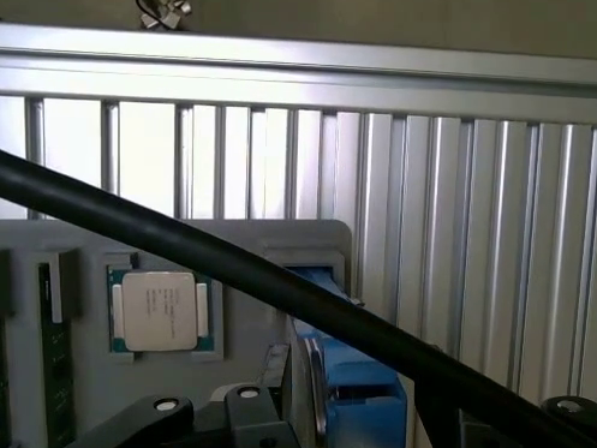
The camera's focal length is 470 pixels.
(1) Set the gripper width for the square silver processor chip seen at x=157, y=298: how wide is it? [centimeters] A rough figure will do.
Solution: 4 cm
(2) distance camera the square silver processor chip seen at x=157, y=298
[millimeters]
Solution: 244 mm
